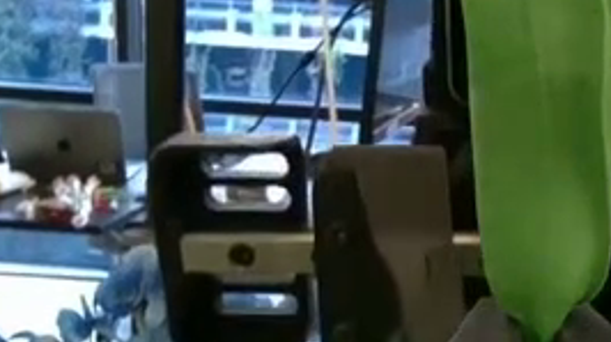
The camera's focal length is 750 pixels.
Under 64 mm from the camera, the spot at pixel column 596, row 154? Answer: no
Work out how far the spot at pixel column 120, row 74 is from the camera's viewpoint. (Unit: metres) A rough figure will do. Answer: Roughly 3.00 m from the viewpoint.
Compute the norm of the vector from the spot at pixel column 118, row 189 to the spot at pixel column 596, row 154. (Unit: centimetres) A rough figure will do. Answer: I'd say 211 cm.
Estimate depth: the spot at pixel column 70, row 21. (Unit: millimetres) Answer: It's about 3541 mm away.
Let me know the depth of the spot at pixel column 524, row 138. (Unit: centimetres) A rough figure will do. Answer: Maybe 10 cm.
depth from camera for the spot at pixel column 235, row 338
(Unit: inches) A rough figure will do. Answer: Looks like 7 in.
